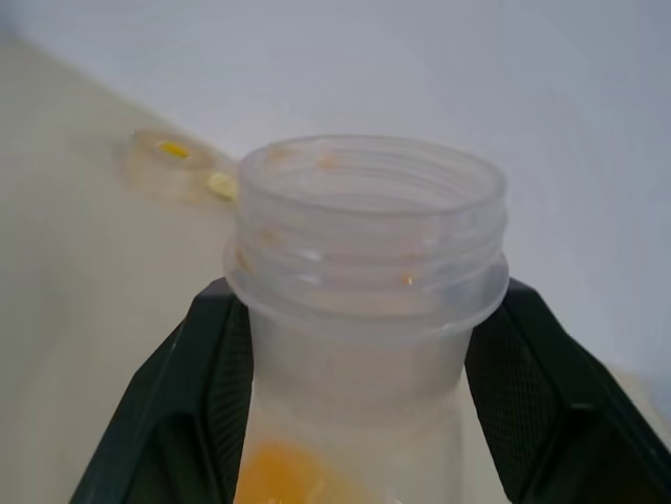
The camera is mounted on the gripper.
> From where this photo was taken, how far away is the spot at pixel (601, 374) (centimeters)?
Maybe 6.2 cm.
> What is the distance between the camera and the spot at pixel (208, 477) (centimeters)?
I'd estimate 6.4 cm.
> How far from the camera would you say the spot at pixel (286, 374) is (centimeters)?
Somewhere near 7.8 cm.
> camera to the spot at pixel (518, 457) distance pls
(Unit: centimeters)
Approximately 6.8 cm.
